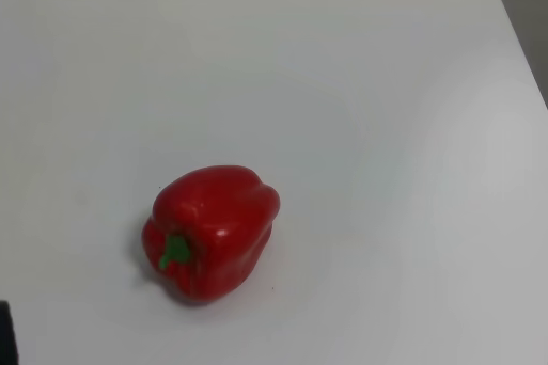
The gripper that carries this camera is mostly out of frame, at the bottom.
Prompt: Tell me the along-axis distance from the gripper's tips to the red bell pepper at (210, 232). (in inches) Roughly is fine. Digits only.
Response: 9

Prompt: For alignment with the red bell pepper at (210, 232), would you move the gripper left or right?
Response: left

